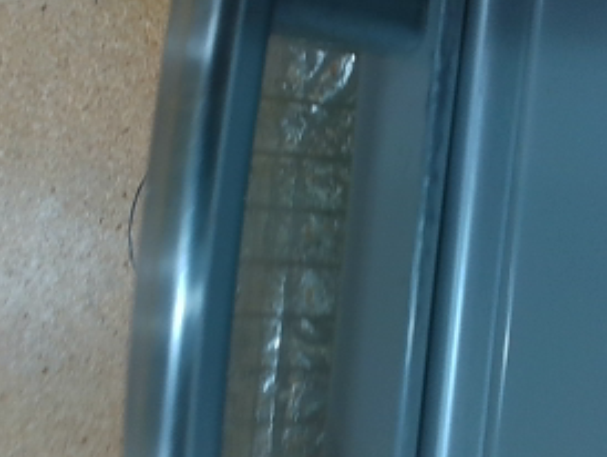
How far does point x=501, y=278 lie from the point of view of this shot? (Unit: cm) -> Estimated at 12.6 cm.
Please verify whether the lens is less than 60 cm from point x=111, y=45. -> yes
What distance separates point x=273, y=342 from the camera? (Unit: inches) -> Maybe 11.8 in.
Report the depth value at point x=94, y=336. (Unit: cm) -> It's about 35.1 cm away.
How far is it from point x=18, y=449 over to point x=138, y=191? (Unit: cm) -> Around 14.4 cm.
